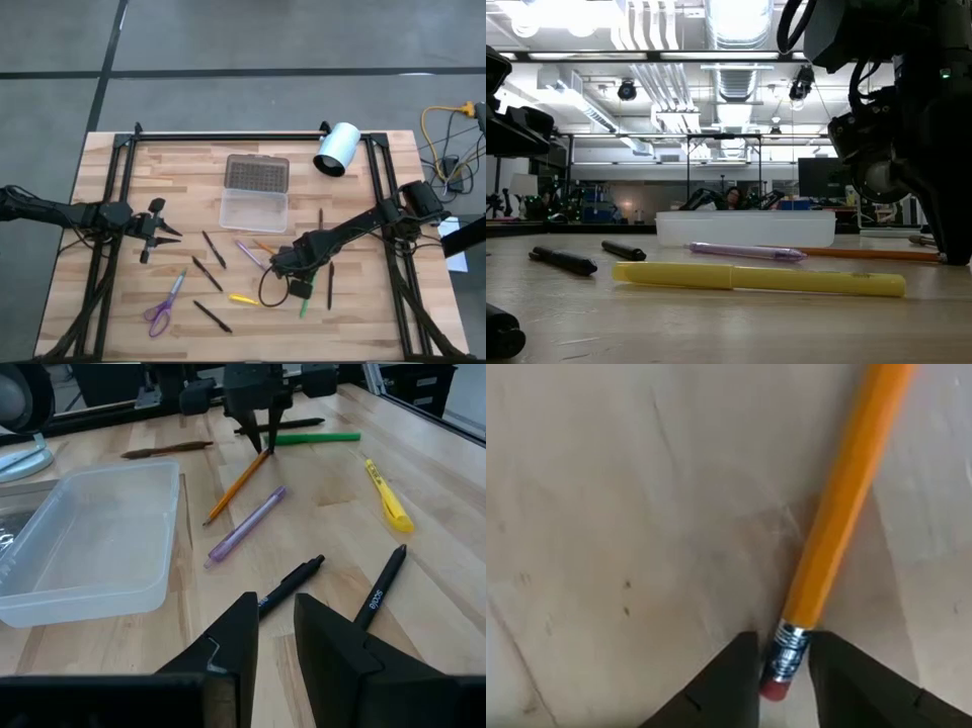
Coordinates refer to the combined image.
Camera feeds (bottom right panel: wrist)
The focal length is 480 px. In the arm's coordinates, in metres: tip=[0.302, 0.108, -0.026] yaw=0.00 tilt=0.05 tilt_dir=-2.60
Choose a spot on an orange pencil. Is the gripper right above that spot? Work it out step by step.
Orange pencil: pixel (851, 472)
Going straight down, the gripper lands at: (799, 655)
Gap right in the image ≈ 0.008 m
Gap up in the image ≈ 0.042 m
Image right, in the arm's axes = (cos(yaw), sin(yaw)) = (cos(0.00), sin(0.00)) = (1.000, 0.000)
Image up, in the arm's axes = (-sin(yaw), cos(yaw)) = (0.000, 1.000)
Move = gap right × image right + gap up × image up = 0.008 × (1.000, 0.000) + 0.042 × (0.000, 1.000) = (0.008, 0.042) m
Goal = tip + move = (0.302, 0.108) + (0.008, 0.042) = (0.310, 0.150) m
Length of the move = √(0.008² + 0.042²) = 0.043 m
Lined up (within 0.02 m)? 0.043 ≥ 0.02, so no
